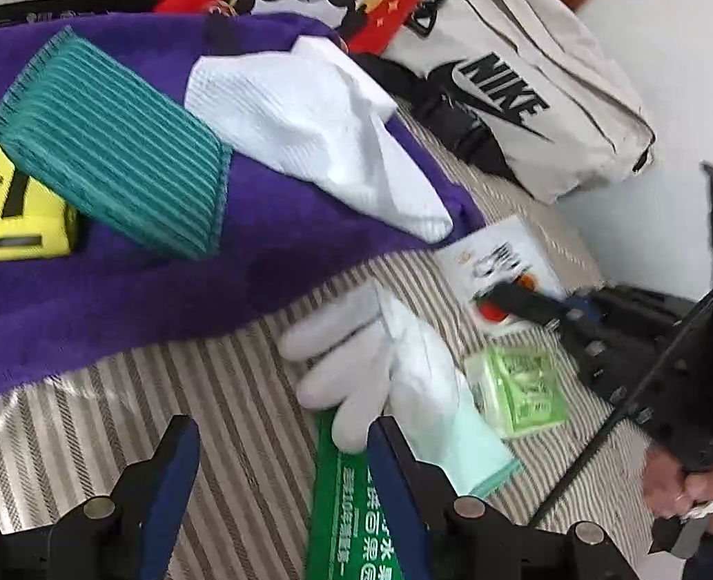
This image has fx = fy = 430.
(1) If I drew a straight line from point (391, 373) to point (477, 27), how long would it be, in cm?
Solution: 35.7
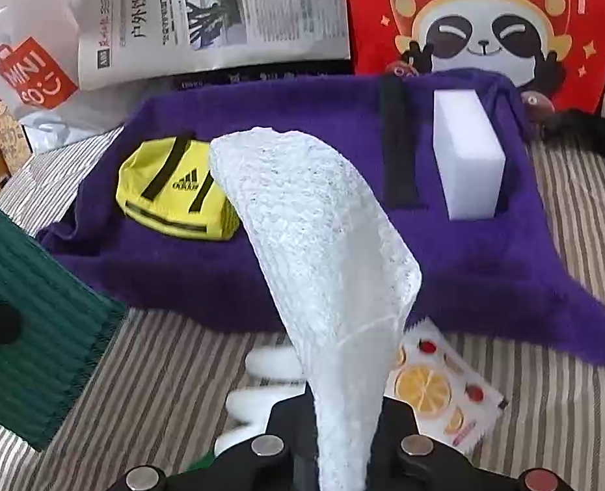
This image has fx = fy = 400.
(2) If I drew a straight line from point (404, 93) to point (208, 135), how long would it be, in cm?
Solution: 17.8
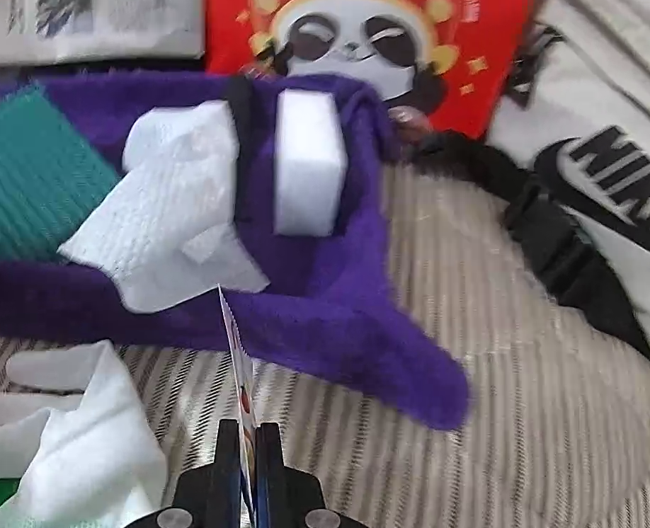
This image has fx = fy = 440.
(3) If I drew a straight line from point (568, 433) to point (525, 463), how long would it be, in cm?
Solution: 3.6
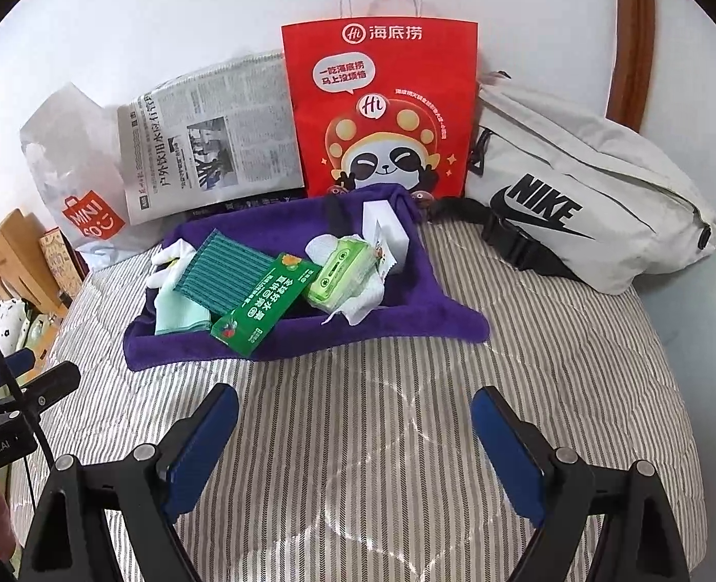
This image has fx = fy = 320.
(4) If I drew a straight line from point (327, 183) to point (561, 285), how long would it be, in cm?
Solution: 34.1
